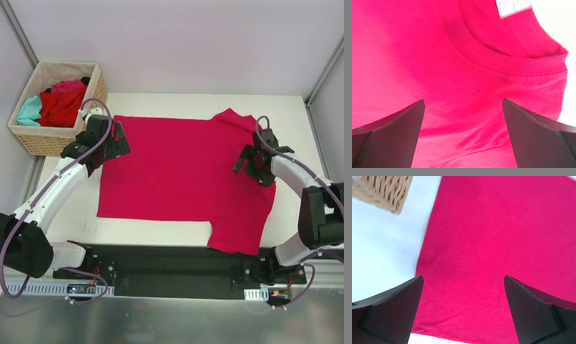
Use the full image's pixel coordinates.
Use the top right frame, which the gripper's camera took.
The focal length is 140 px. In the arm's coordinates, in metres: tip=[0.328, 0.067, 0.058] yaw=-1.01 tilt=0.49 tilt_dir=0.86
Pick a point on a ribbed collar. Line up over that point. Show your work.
Ribbed collar: at (506, 65)
Going straight down, the gripper lands at: (468, 85)
Error right in the image ≈ 0.047 m
Error up in the image ≈ 0.031 m
Image right, in the arm's axes = (cos(yaw), sin(yaw)) = (cos(-1.01), sin(-1.01)) = (0.532, -0.847)
Image up, in the arm's axes = (-sin(yaw), cos(yaw)) = (0.847, 0.532)
Move = error right · image right + error up · image up = 0.047 · (0.532, -0.847) + 0.031 · (0.847, 0.532) = (0.051, -0.023) m
New position = tip + move = (0.328, 0.067) + (0.051, -0.023) = (0.379, 0.044) m
Distance to move = √(0.051² + (-0.023)²) = 0.056 m
Already lined up (within 0.02 m)? 0.056 ≥ 0.02, so no
